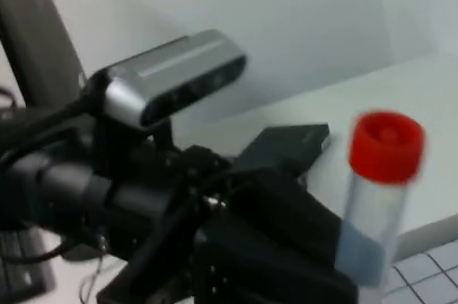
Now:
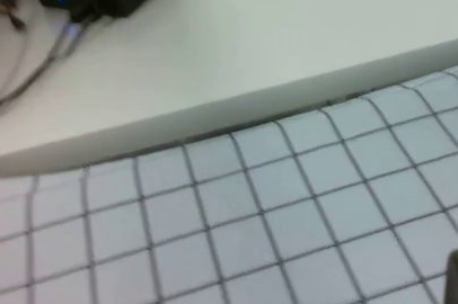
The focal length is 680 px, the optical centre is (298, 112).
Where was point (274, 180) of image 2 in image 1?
[434, 289]
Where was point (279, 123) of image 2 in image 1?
[426, 253]
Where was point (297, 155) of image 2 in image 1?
[445, 271]
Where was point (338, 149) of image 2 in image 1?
out of view
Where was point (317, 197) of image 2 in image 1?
out of view
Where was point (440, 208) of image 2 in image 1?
out of view
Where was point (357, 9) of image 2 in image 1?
out of view
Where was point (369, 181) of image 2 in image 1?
out of view
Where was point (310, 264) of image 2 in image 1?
out of view
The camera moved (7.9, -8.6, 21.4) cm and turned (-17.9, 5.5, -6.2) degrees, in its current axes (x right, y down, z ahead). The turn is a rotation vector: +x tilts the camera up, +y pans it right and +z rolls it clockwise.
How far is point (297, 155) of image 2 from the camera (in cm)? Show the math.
In image 1: (445, 271)
Lens distortion: small
Without the rotation = (445, 271) rotated by (17.9, -5.5, 6.2) degrees = (369, 66)
Parallax in y = 66 - 155 = -89 px
Pixels from centre = 66 - 112 = -46 px
Depth = (focal length * move down - pixels from centre * move ahead) / parallax = (680 * (-8.6) - (-46) * 21.4) / (-89) = (-5848 - (-984.4)) / (-89) = -4863.6 / (-89) = 54.6 cm
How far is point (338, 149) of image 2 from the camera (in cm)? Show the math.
In image 1: out of view, so can't triangulate
Depth: about 54.1 cm
